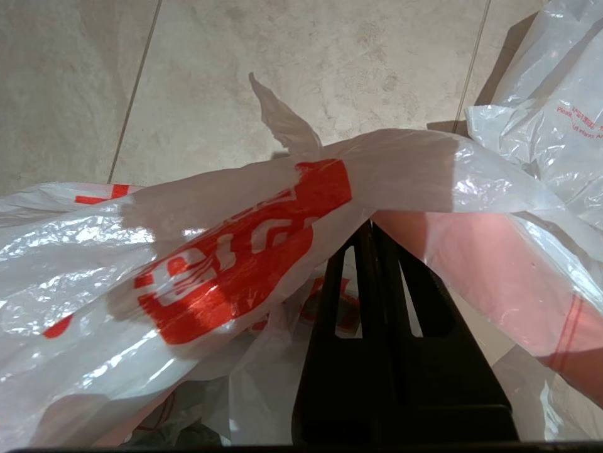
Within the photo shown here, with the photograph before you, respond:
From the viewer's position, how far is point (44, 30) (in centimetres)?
40.0

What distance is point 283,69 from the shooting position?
389 millimetres

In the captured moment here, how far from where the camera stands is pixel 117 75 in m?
0.397

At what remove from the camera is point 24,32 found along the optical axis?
0.401m

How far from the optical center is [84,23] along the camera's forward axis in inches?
15.65

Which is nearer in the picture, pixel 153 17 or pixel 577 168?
pixel 577 168

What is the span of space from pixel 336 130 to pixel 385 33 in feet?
0.345

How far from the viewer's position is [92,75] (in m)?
0.398

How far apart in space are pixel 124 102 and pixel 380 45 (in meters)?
0.248

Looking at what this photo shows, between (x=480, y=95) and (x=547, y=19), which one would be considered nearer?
(x=547, y=19)

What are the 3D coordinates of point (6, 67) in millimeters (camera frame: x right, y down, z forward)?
(-271, -147, 402)

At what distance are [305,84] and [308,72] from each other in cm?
1.2

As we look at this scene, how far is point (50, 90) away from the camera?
0.400 metres

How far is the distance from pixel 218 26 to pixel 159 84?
7.8 cm

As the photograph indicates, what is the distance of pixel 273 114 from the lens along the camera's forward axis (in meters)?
0.389

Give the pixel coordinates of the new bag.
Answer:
(219, 265)

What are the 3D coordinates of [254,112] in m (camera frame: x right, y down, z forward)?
(-0.044, -0.107, 0.391)
